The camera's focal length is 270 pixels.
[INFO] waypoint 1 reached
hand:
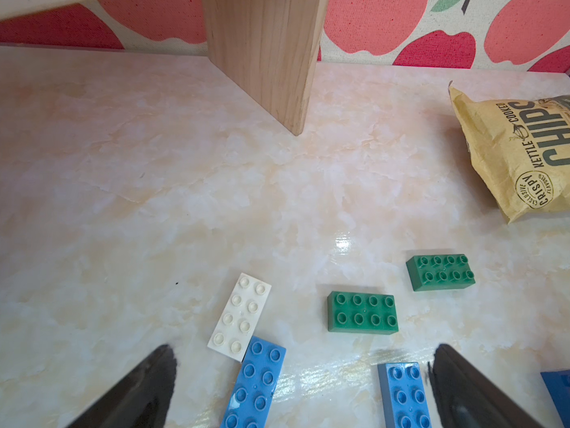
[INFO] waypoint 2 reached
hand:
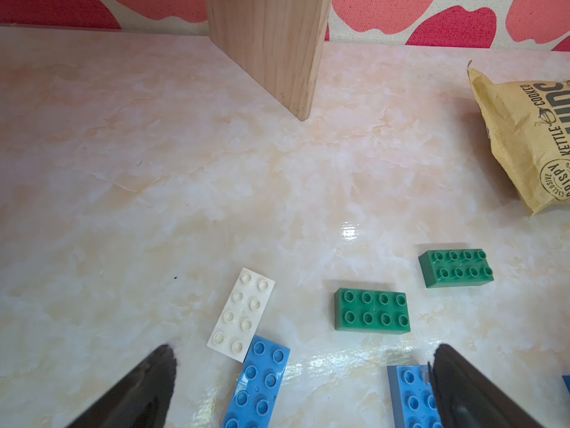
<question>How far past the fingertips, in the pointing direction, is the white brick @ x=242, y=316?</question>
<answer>roughly 9.8 centimetres</answer>
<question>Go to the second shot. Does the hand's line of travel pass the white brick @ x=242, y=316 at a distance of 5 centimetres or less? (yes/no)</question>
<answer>no</answer>
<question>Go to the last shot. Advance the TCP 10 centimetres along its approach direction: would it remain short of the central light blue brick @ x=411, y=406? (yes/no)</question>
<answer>no</answer>
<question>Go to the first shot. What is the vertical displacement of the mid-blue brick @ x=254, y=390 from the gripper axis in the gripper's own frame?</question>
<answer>13.0 centimetres down</answer>
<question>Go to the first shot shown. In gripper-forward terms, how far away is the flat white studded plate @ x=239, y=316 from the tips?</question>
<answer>roughly 10.8 centimetres</answer>
